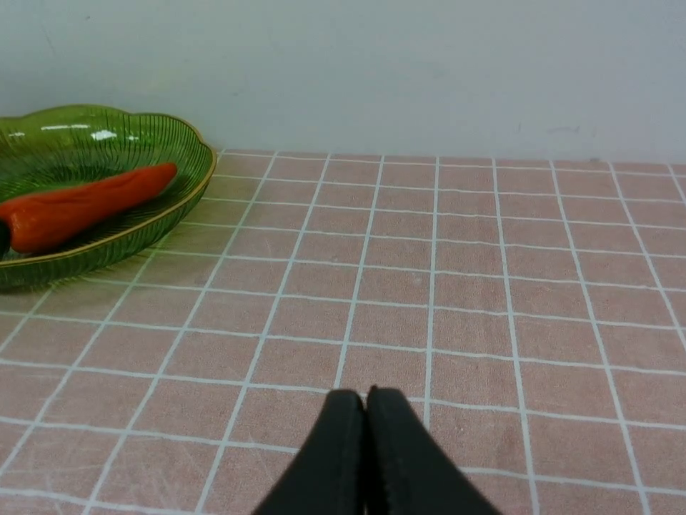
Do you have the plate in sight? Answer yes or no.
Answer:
Yes
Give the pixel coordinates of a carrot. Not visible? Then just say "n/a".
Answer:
(79, 204)
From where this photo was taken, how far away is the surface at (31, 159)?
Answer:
Around 21.0 inches
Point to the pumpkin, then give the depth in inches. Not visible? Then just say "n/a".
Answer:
n/a
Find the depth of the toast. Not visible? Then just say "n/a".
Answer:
n/a
